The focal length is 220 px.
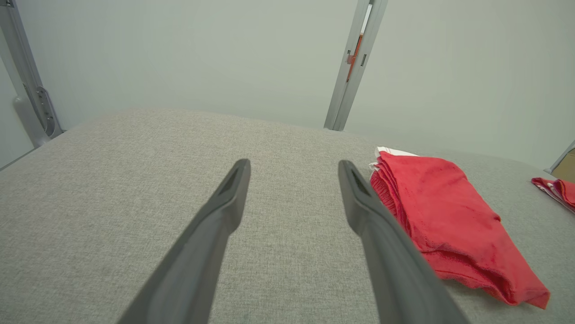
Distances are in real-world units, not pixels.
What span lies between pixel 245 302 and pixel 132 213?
141 mm

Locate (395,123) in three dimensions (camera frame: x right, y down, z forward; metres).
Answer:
(0.385, -0.106, 0.784)

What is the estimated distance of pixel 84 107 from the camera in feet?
2.437

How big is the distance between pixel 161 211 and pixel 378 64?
2.299ft

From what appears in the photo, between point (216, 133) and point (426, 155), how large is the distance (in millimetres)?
405

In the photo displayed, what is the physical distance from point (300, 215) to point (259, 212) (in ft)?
0.148

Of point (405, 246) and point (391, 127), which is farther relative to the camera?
point (391, 127)

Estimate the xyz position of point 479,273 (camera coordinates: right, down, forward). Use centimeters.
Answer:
(17.4, 11.0, 19.0)

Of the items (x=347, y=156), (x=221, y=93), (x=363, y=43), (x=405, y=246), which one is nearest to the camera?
(x=405, y=246)

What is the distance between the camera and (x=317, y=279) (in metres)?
0.189

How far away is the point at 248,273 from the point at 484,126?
99.4 centimetres

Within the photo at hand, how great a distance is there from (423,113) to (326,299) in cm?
77.7

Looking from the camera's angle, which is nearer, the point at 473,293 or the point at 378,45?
the point at 473,293

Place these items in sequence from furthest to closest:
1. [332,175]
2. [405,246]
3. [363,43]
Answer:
[363,43], [332,175], [405,246]

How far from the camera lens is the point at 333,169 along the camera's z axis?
325 millimetres

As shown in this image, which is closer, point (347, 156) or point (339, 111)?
point (347, 156)

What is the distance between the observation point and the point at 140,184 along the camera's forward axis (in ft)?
0.798

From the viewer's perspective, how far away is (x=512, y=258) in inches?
7.88

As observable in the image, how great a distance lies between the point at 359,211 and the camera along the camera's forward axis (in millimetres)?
78

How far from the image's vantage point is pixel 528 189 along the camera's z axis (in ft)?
1.295

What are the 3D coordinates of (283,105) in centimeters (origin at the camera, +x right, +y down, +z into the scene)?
(-1.8, -16.5, 74.5)

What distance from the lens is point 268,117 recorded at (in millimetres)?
767

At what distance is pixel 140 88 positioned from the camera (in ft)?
2.329
